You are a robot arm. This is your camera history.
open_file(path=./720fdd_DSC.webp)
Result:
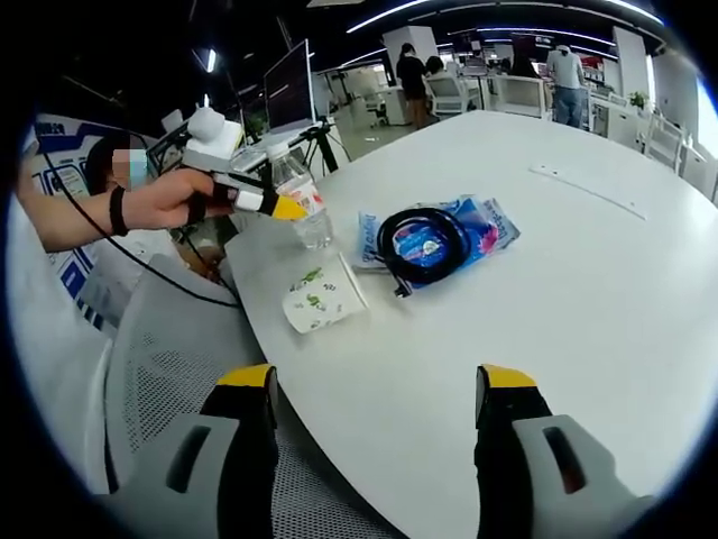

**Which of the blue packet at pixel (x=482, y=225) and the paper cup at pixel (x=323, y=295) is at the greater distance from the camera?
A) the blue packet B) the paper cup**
A

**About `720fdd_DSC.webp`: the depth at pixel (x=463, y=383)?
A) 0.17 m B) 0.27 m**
A

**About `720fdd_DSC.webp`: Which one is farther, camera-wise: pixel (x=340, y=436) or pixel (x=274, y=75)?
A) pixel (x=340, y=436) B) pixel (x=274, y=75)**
B

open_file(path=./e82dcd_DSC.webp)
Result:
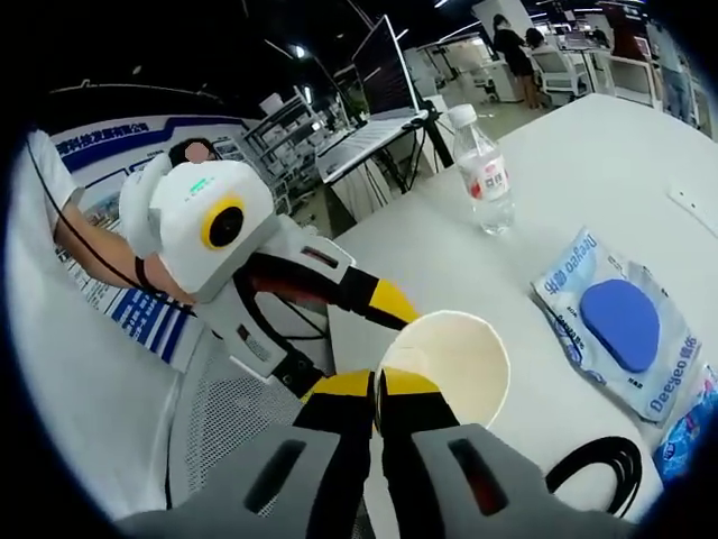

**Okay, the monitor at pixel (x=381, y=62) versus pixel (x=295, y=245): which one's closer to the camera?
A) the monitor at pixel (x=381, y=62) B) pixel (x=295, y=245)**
B

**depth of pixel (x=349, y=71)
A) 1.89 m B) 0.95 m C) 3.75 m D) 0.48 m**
C

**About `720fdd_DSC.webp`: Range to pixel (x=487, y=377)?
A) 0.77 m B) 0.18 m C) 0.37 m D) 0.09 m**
D

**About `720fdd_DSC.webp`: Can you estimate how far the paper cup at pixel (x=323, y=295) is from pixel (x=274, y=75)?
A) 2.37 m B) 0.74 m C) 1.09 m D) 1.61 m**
B

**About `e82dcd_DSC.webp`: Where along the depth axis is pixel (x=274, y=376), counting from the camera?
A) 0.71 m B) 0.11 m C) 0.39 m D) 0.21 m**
B

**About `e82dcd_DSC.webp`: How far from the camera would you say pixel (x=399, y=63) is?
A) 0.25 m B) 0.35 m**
B

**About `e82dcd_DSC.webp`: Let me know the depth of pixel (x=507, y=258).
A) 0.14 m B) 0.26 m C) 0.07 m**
B

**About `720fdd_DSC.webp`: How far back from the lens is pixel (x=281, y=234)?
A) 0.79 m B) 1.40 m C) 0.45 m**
C

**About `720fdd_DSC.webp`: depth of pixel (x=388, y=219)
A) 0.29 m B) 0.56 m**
A

